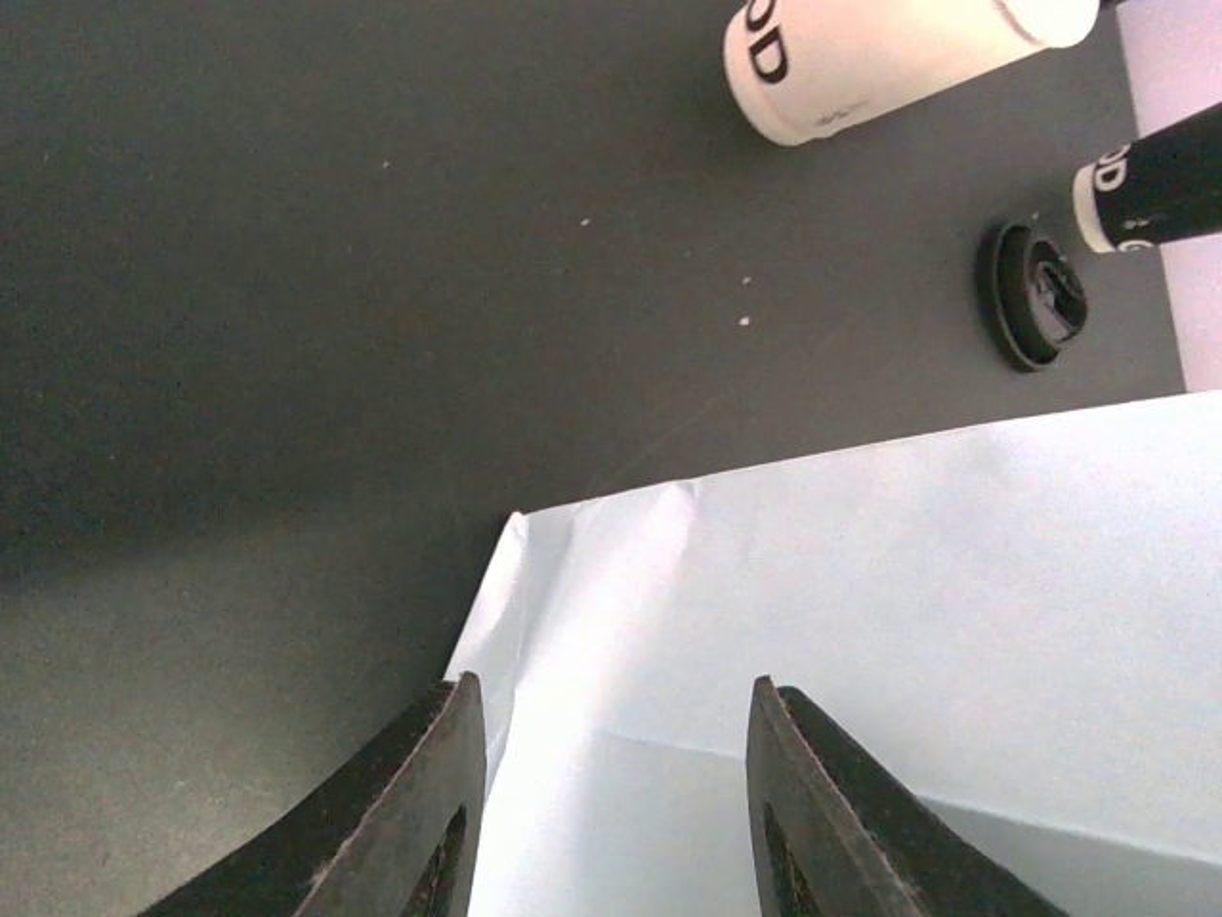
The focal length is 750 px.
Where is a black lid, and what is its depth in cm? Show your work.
Location: (1033, 291)
Opposite edges: (1003, 228), (1057, 355)
Apparent span = sqrt((1057 - 1003)**2 + (355 - 228)**2) = 138 px
Actual span ~ 7.8 cm
Distance = focal length * actual span / apparent span = 750 * 7.8 / 138 = 42.4 cm
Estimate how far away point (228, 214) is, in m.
0.189
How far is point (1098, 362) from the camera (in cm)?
50.5
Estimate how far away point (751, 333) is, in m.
0.301
